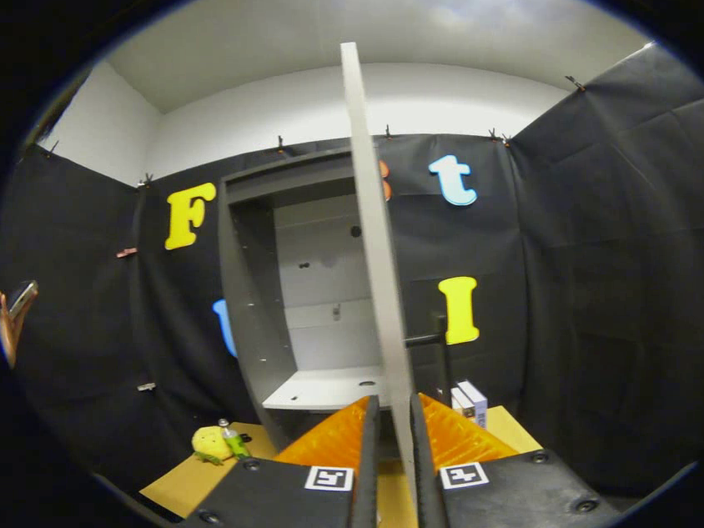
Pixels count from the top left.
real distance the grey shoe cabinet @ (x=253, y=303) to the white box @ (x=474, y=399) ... 24.7 inches
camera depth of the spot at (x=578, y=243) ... 28.7 inches
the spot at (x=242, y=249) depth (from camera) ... 26.0 inches
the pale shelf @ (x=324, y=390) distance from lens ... 23.9 inches
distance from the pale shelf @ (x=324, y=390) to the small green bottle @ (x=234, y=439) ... 15.0 inches
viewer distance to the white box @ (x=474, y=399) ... 21.9 inches
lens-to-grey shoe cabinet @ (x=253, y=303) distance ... 26.0 inches
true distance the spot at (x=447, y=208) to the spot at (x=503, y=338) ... 27.1 inches
